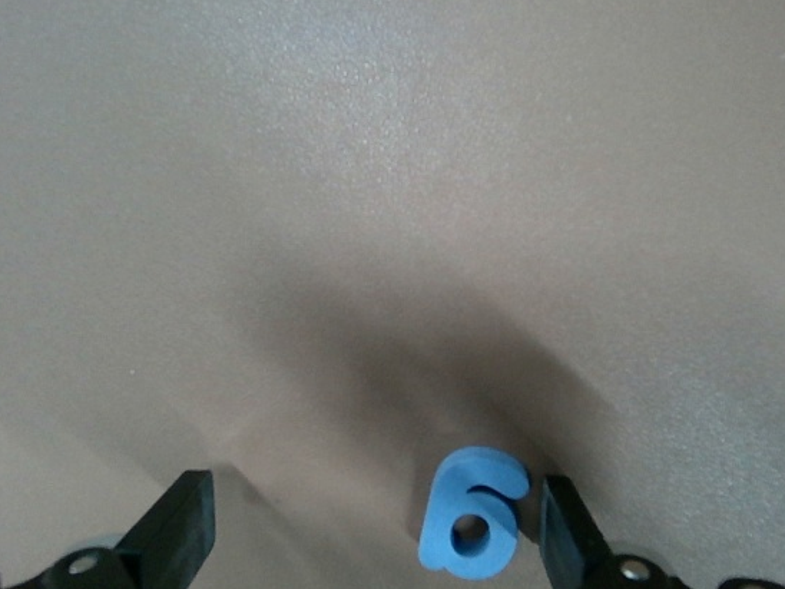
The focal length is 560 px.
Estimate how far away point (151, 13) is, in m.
0.139
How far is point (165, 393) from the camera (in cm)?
15.1
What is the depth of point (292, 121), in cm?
13.9
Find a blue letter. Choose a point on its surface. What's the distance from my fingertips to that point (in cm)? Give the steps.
Where the fingertips would meet: pixel (377, 501), depth ~ 16.4 cm
Blue letter: pixel (472, 509), depth ~ 14.1 cm
Forward = object depth - fingertip depth = 14.1 - 16.4 = -2.3 cm
Right of the fingertips ~ 2.5 cm
Down from the fingertips ~ -0.7 cm
Total distance = sqrt(forward**2 + right**2 + down**2) = sqrt((-2.3)**2 + 2.5**2 + (-0.7)**2) = 3.5 cm
